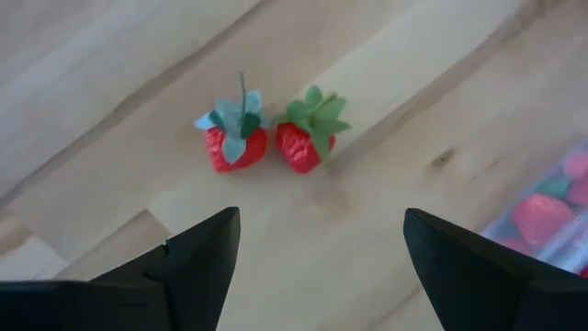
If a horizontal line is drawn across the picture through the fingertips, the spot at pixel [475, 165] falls above it.
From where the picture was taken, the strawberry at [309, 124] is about 15.1cm away.
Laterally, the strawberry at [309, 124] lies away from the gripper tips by 0.4cm to the left.
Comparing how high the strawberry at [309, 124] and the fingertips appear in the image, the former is higher.
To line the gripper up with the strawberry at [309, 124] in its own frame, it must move 2.5cm up.
